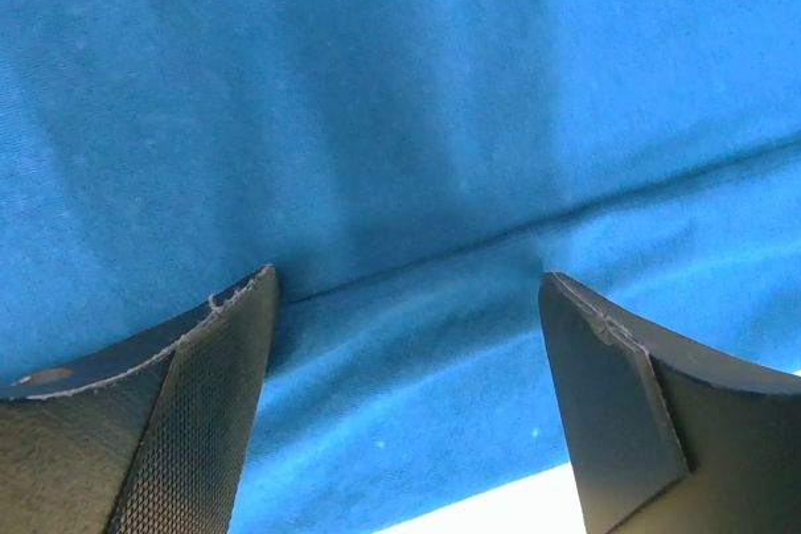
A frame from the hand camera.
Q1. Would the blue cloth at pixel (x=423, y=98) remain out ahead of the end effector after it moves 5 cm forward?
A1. no

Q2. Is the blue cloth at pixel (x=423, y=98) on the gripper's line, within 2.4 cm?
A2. no

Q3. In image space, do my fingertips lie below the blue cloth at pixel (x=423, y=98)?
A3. yes

